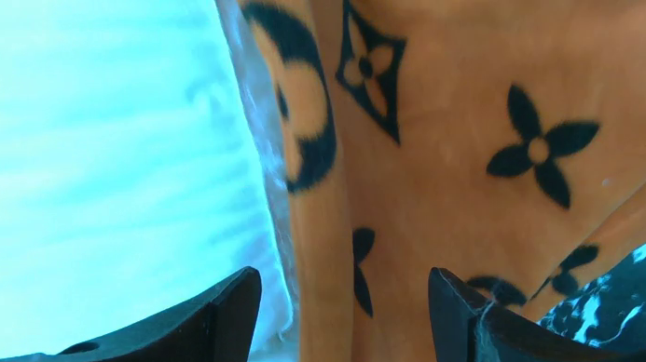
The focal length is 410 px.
Suppose the arm on whichever side of the frame is closer handles the white pillow at (119, 218). Is that the left-side arm?
Yes
For a person standing where the camera is and facing the same way, which hand, right or left, is nearer to the orange fabric at (531, 132)?
Right
